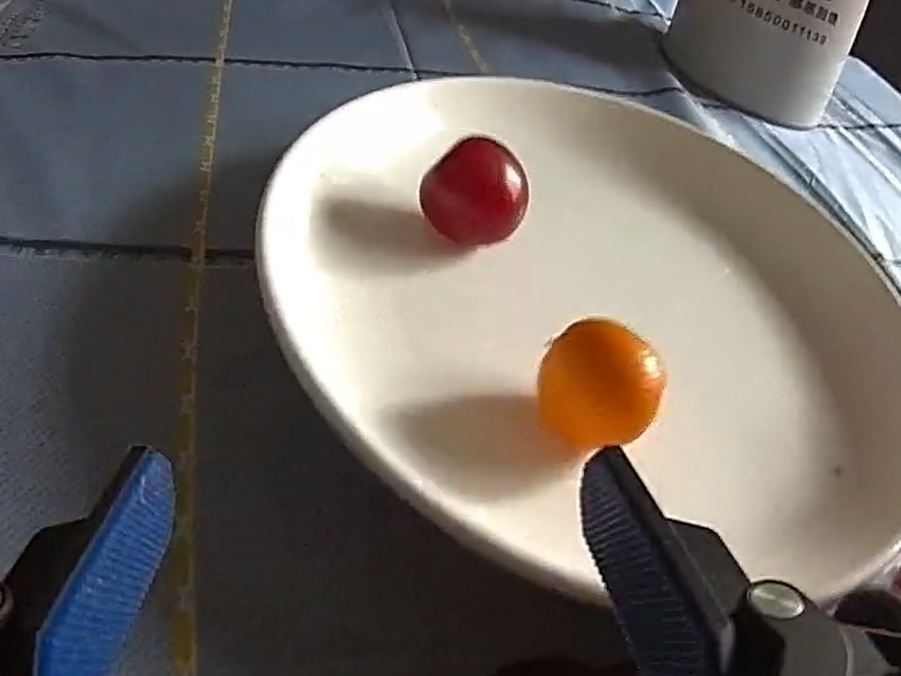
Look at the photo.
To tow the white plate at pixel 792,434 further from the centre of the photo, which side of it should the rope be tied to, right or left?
Right.
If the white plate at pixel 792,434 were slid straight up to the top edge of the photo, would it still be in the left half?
No.
